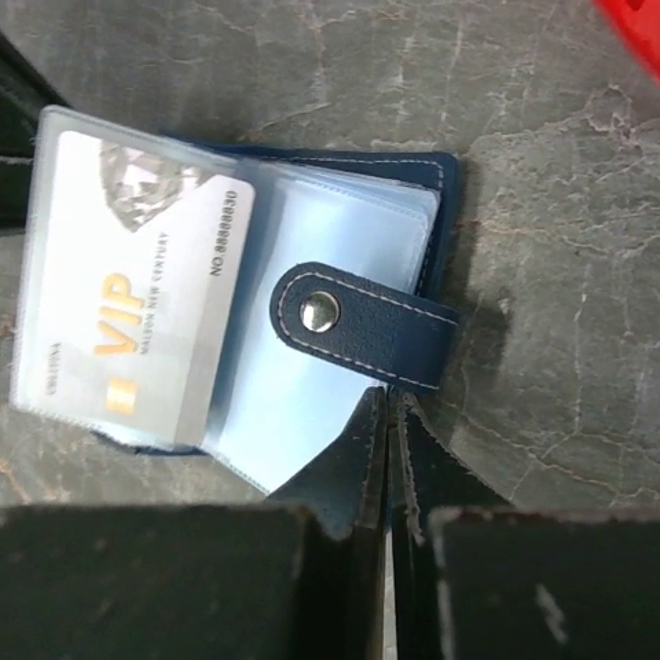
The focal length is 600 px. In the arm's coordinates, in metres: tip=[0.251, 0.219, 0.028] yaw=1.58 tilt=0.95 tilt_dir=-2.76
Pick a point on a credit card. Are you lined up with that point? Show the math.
Credit card: pixel (140, 202)
Where the gripper would land if it went straight down: (423, 389)
Offset right in the image ≈ -0.069 m
Offset up in the image ≈ 0.053 m
Image right, in the arm's axes = (cos(yaw), sin(yaw)) = (cos(1.58), sin(1.58)) = (-0.009, 1.000)
Image up, in the arm's axes = (-sin(yaw), cos(yaw)) = (-1.000, -0.009)
Move = offset right · image right + offset up · image up = -0.069 · (-0.009, 1.000) + 0.053 · (-1.000, -0.009) = (-0.052, -0.069) m
New position = tip + move = (0.251, 0.219) + (-0.052, -0.069) = (0.199, 0.150) m
Length of the move = √((-0.052)² + (-0.069)²) = 0.086 m
Lined up (within 0.02 m)? 0.086 ≥ 0.02, so no
